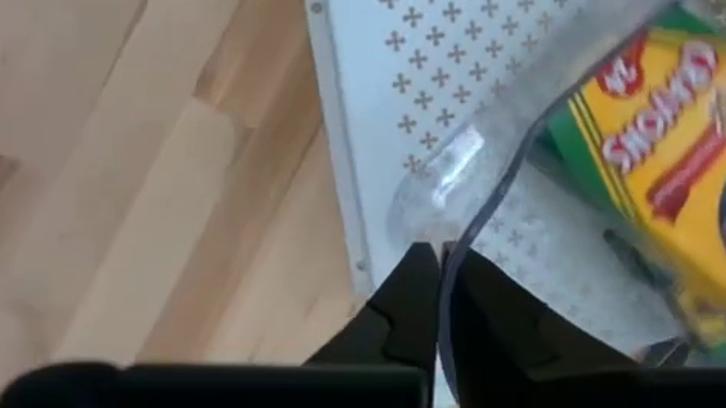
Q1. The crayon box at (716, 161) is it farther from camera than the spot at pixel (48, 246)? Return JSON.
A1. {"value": false}

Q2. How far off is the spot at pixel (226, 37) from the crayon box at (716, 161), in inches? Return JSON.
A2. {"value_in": 10.3}

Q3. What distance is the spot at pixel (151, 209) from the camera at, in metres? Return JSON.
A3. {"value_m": 0.317}

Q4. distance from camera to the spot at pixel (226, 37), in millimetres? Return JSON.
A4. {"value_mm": 303}

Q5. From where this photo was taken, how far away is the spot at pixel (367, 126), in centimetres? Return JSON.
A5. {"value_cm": 18.3}

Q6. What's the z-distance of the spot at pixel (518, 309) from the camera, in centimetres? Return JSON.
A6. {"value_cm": 7.3}

